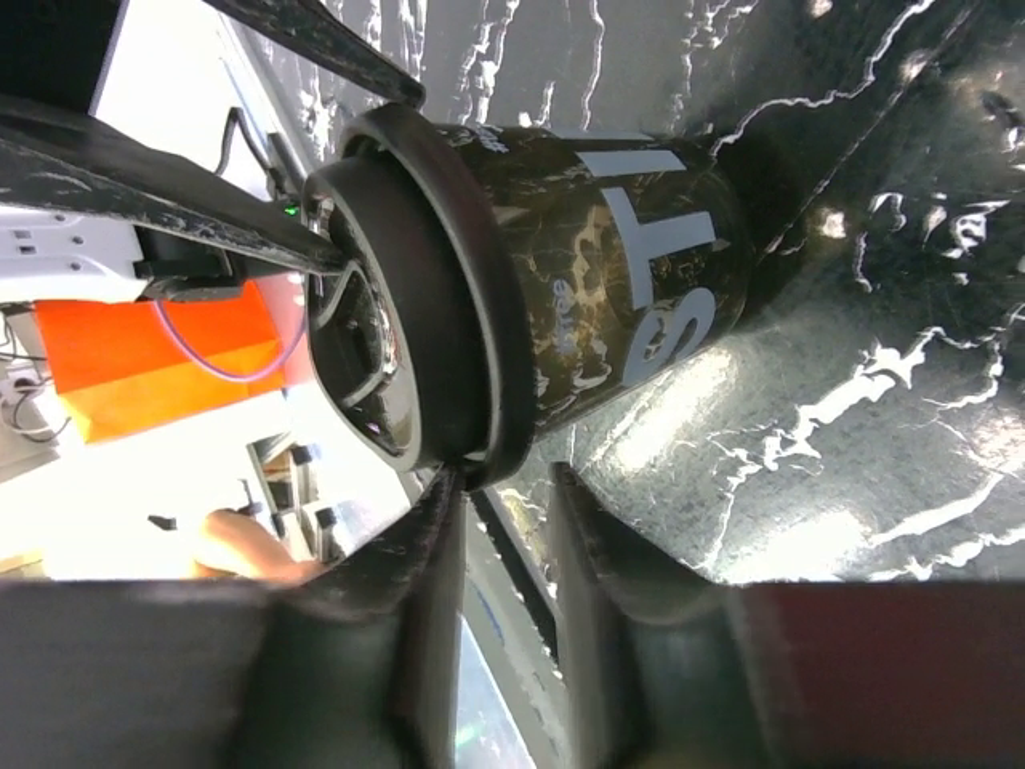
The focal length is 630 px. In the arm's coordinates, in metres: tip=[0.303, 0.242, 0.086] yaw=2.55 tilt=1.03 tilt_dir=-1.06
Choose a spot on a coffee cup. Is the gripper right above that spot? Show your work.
Coffee cup: pixel (643, 289)
Spot straight below the gripper: (741, 383)
Offset right in the image ≈ 0.009 m (measured parallel to the ground, though from here the point appears left of the landing spot)
Offset up in the image ≈ 0.042 m
Image right, in the arm's axes = (cos(yaw), sin(yaw)) = (cos(2.55), sin(2.55)) = (-0.830, 0.558)
Image up, in the arm's axes = (-sin(yaw), cos(yaw)) = (-0.558, -0.830)
Move = offset right · image right + offset up · image up = 0.009 · (-0.830, 0.558) + 0.042 · (-0.558, -0.830) = (-0.031, -0.030) m
New position = tip + move = (0.303, 0.242) + (-0.031, -0.030) = (0.272, 0.212) m
Distance to move = √((-0.031)² + (-0.030)²) = 0.043 m
Lined up (within 0.02 m)? 0.043 ≥ 0.02, so no
